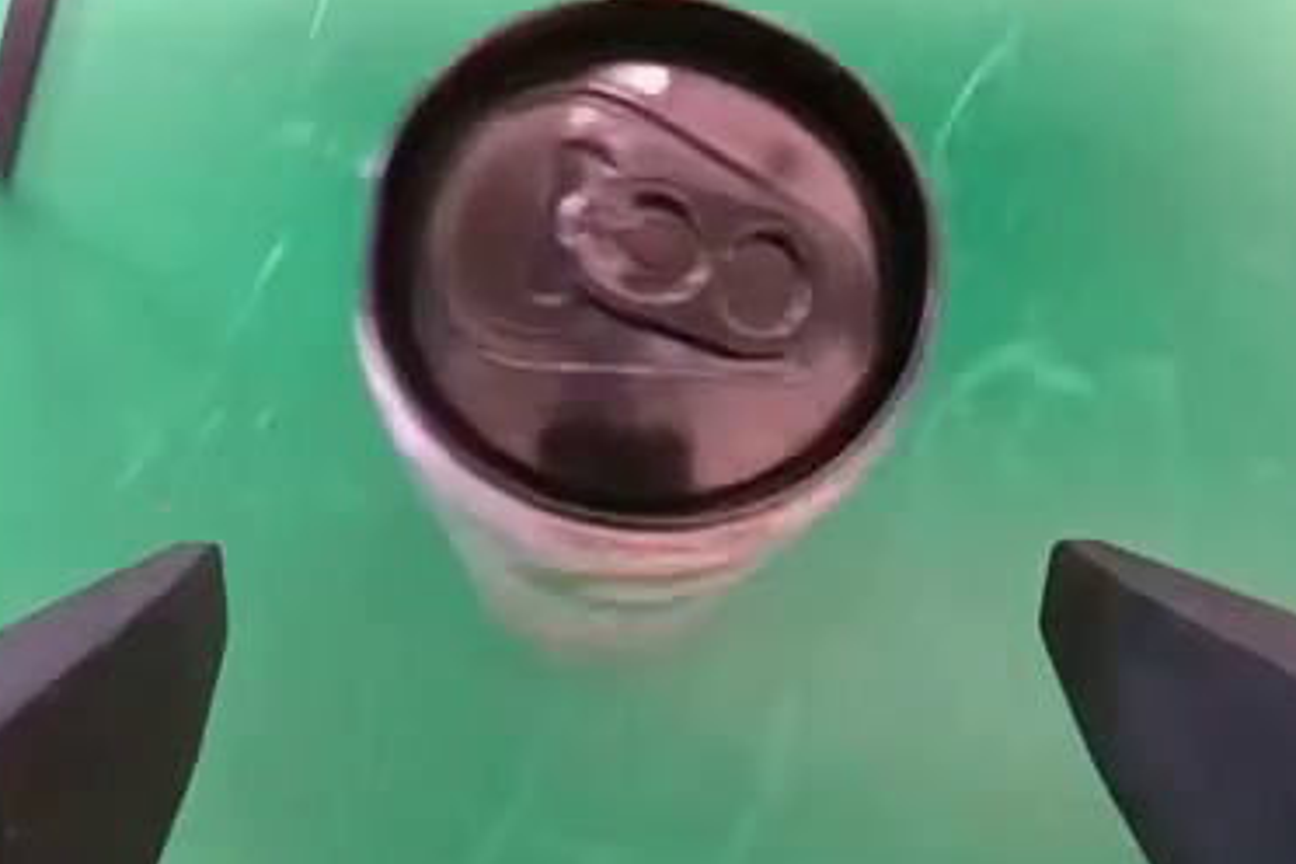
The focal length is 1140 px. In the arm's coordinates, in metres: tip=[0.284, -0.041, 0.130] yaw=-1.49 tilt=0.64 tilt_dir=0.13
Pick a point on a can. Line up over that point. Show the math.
Can: pixel (646, 311)
Spot straight below the gripper: (630, 681)
Gap right in the image ≈ -0.002 m
Gap up in the image ≈ 0.025 m
Image right, in the arm's axes = (cos(yaw), sin(yaw)) = (cos(-1.49), sin(-1.49)) = (0.081, -0.997)
Image up, in the arm's axes = (-sin(yaw), cos(yaw)) = (0.997, 0.081)
Move = gap right · image right + gap up · image up = -0.002 · (0.081, -0.997) + 0.025 · (0.997, 0.081) = (0.025, 0.004) m
New position = tip + move = (0.284, -0.041) + (0.025, 0.004) = (0.309, -0.037) m
Length of the move = √(0.025² + 0.004²) = 0.025 m
Lined up to begin with (within 0.02 m)? 0.025 ≥ 0.02, so no
